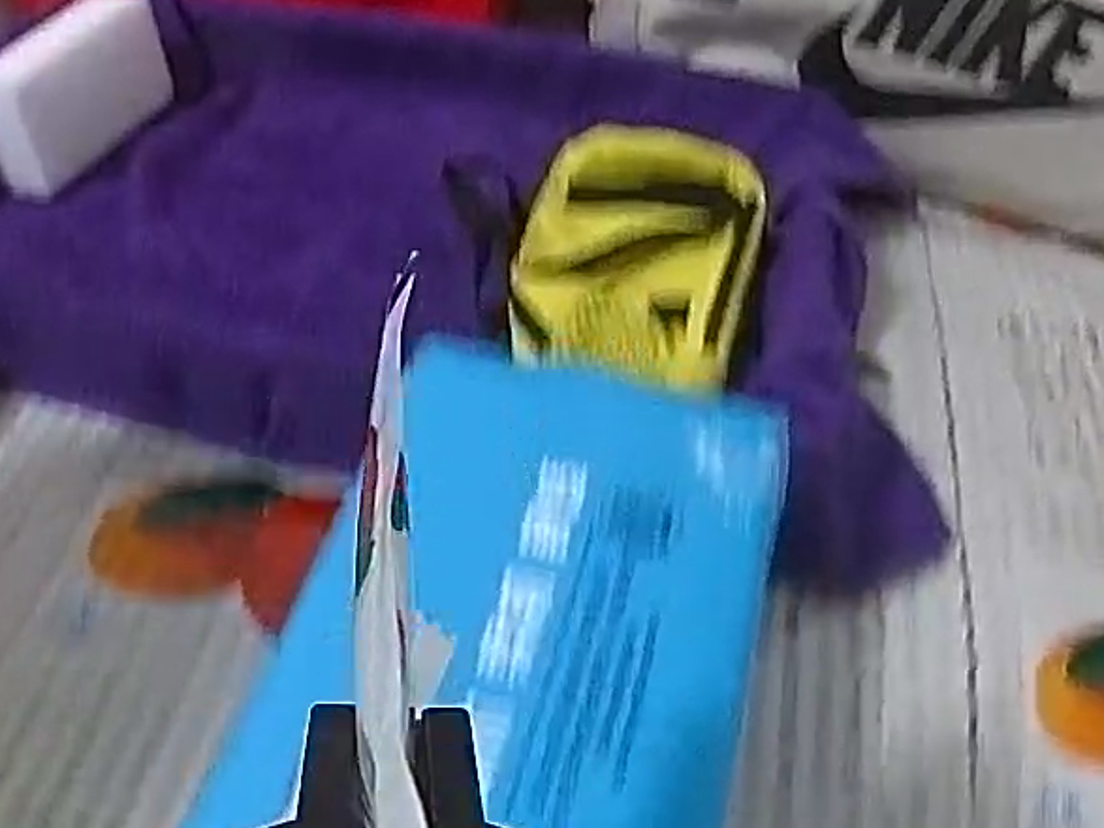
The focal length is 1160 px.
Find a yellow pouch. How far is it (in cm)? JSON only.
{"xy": [640, 239], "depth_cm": 34.7}
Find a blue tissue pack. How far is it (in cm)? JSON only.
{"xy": [587, 518], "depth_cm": 22.3}
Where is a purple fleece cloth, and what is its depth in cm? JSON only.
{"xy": [211, 256], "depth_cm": 38.7}
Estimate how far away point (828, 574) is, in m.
0.28
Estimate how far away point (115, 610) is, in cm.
28.9
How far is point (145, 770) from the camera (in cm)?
25.5
